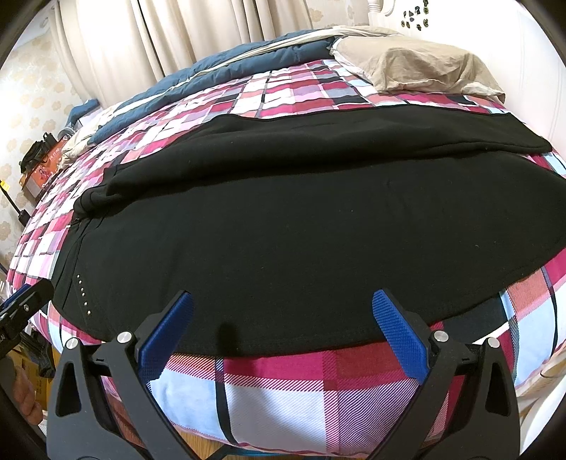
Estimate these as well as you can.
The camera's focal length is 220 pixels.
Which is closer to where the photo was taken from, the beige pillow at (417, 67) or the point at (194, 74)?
Pretty sure it's the beige pillow at (417, 67).
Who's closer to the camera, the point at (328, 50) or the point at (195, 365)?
The point at (195, 365).
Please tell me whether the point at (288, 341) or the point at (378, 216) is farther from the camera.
Farther: the point at (378, 216)
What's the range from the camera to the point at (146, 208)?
Around 215 mm.
